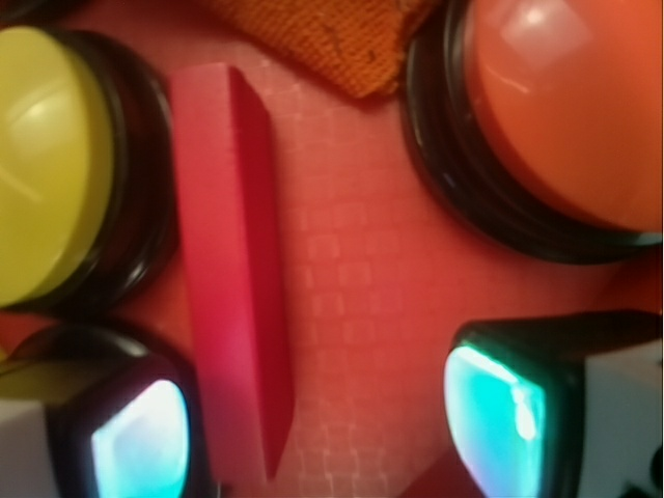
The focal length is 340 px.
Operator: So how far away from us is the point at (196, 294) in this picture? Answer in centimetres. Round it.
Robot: Approximately 7 cm.
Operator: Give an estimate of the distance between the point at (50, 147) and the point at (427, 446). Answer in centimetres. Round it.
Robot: Approximately 12 cm.
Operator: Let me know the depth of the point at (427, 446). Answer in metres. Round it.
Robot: Approximately 0.10 m.
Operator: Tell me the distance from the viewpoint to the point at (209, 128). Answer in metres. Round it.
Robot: Approximately 0.07 m.
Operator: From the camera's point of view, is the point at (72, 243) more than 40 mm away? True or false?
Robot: True.
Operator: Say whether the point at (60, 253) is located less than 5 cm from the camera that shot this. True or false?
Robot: False.
